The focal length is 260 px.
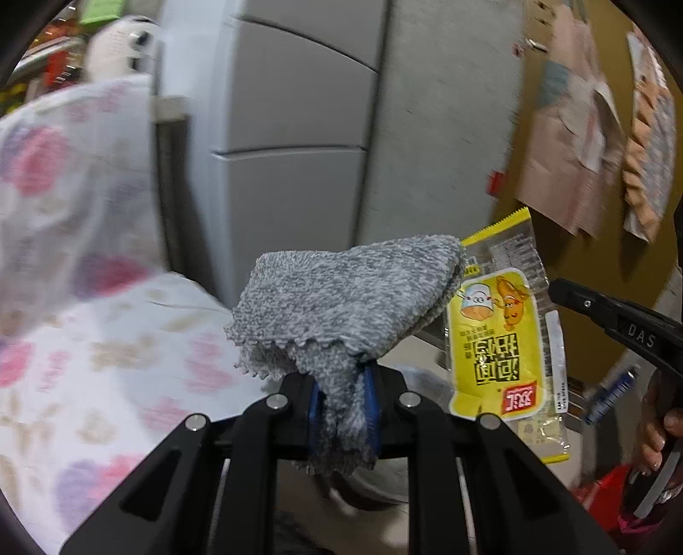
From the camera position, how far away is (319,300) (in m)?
0.123

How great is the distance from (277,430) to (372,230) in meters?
0.933

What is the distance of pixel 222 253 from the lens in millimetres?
501

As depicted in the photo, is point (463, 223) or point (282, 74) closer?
point (282, 74)

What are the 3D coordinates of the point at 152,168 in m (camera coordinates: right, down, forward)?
(-0.290, -0.185, 0.296)

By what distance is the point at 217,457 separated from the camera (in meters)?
0.061

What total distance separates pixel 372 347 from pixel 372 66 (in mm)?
814

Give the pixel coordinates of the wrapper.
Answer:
(504, 342)

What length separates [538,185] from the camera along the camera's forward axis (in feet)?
1.498

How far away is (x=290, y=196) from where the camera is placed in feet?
1.842

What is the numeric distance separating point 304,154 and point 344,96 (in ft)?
0.689

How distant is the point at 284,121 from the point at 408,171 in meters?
0.477

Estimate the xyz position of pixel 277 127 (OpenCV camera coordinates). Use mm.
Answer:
(-126, -318, 437)

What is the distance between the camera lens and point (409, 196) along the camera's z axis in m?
0.817

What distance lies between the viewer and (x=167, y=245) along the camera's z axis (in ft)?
1.630

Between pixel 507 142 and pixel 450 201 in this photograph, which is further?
pixel 450 201

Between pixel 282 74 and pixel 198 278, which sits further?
pixel 198 278

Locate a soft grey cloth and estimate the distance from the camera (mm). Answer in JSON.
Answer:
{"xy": [342, 295], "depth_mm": 121}

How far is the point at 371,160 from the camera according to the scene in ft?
2.723
